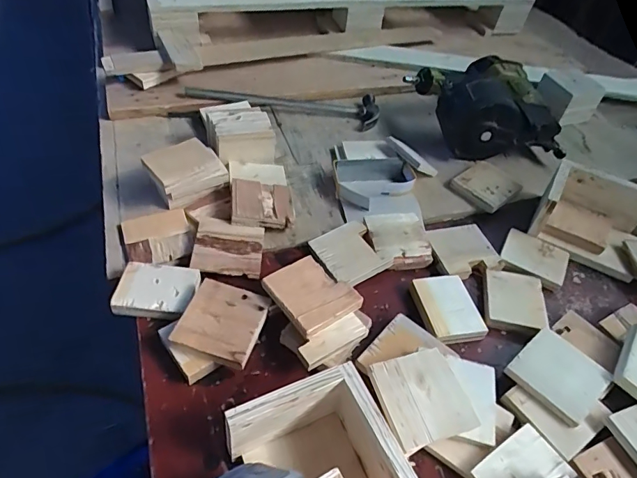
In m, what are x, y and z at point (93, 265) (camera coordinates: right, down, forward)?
(-0.626, 0.075, 1.262)

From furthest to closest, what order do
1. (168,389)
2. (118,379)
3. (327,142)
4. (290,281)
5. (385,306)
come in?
(118,379) > (327,142) > (385,306) > (290,281) > (168,389)

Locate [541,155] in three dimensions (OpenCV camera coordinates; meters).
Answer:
(0.409, -0.154, 0.835)

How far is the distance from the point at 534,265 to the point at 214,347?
0.452 metres

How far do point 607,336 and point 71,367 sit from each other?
1.216 meters

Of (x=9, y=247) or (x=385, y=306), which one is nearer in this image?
(x=385, y=306)

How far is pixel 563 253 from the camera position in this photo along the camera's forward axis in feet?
2.197

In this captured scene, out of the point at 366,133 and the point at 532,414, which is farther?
the point at 366,133

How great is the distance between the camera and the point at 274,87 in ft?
3.008

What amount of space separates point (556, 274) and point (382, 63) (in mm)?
580

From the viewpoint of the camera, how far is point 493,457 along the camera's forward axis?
17.93 inches

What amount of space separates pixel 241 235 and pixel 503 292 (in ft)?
1.191

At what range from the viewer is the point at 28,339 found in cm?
121.1

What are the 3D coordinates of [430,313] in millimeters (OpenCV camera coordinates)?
(142, 94, 575)

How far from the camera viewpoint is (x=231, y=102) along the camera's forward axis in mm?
810

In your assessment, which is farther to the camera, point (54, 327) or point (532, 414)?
point (54, 327)

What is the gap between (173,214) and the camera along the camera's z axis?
656mm

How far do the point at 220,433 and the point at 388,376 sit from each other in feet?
0.603

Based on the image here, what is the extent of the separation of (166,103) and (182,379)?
498mm

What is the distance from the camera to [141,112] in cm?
77.8

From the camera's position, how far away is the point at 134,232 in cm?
61.7

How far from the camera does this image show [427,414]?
46.3 cm

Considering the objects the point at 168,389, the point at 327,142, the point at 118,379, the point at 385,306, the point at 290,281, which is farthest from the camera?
the point at 118,379
